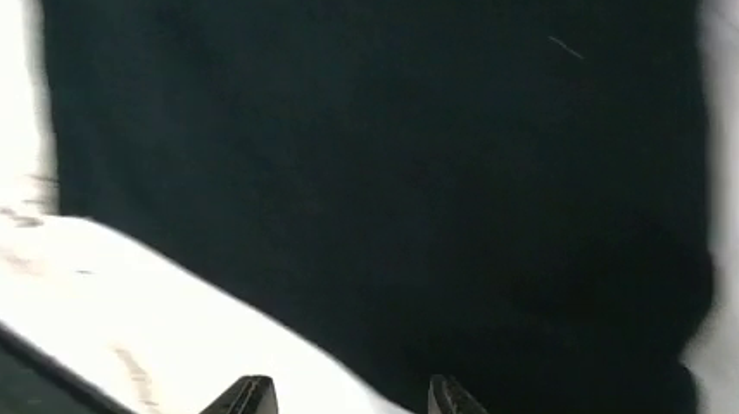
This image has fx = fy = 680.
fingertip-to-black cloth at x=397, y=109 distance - 6.2 cm
